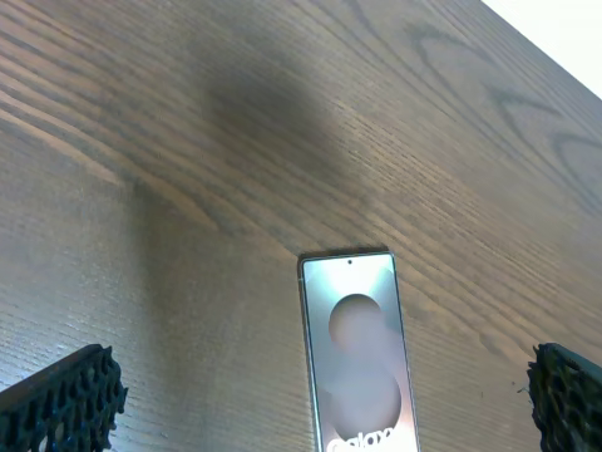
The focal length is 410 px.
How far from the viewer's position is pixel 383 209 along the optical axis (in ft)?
1.07

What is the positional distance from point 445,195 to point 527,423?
8.36 inches

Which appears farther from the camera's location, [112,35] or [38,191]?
[112,35]

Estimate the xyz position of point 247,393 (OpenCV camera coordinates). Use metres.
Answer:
(-0.034, 0.107, 0.261)

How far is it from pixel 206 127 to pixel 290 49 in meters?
0.10

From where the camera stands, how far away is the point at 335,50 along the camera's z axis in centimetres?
33.7

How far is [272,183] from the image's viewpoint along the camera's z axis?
294mm

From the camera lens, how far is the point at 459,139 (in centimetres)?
37.3

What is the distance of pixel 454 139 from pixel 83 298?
32.1 cm

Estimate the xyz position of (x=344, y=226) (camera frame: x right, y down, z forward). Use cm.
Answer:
(3.3, 0.1, 31.0)

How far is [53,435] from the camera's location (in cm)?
7.7

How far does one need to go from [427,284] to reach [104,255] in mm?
236

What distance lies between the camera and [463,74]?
0.39 meters

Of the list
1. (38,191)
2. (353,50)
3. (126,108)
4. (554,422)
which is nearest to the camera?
(554,422)

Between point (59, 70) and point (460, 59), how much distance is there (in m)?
0.34

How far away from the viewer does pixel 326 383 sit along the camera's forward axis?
279 millimetres

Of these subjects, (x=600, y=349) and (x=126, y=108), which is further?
(x=600, y=349)

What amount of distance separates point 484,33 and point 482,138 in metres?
0.12

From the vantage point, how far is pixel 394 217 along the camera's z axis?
328 millimetres

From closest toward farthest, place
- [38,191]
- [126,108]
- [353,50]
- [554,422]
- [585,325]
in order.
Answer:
[554,422]
[38,191]
[126,108]
[353,50]
[585,325]

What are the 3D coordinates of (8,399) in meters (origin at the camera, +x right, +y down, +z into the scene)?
(-0.049, 0.029, 0.070)

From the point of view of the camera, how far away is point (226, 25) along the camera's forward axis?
30.3 centimetres
